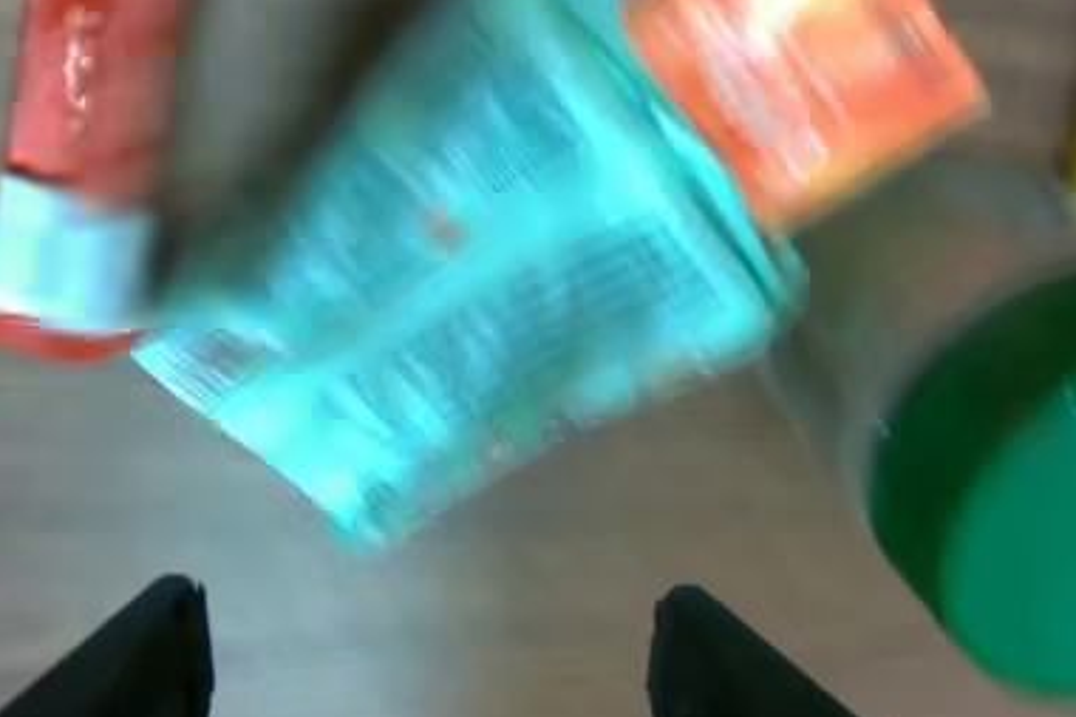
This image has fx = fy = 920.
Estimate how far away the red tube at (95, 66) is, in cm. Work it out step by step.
Real span: about 2.5 cm
Edges: (18, 54), (169, 78)
Apparent span = sqrt((169 - 18)^2 + (78 - 54)^2) = 153 px
Distance from the camera = focal length * real span / apparent span = 920 * 2.5 / 153 = 15.0 cm
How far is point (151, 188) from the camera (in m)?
0.17
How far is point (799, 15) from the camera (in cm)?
14.9
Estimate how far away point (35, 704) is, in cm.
6.6
